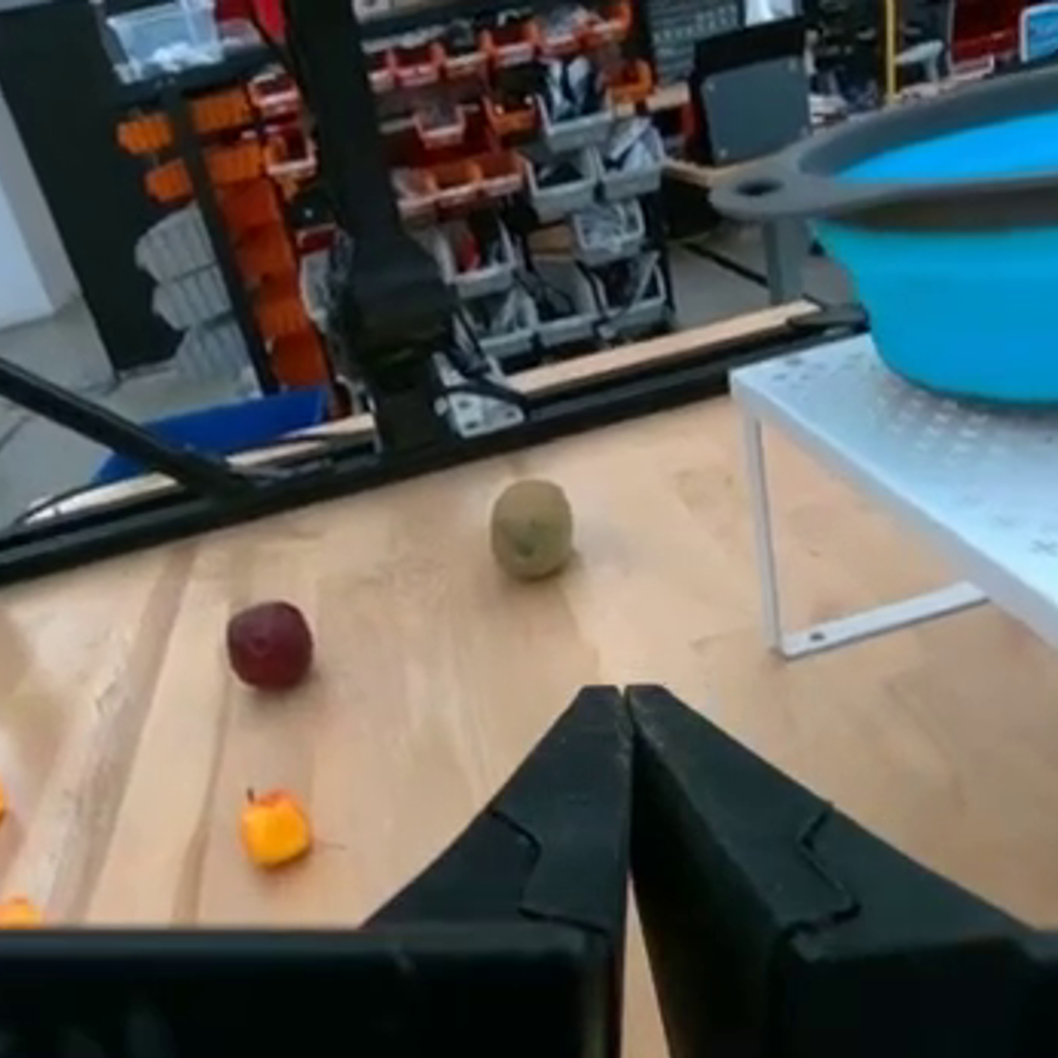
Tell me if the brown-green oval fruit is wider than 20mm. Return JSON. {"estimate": true}
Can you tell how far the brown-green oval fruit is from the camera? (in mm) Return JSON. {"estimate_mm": 557}
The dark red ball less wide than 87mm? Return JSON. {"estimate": true}
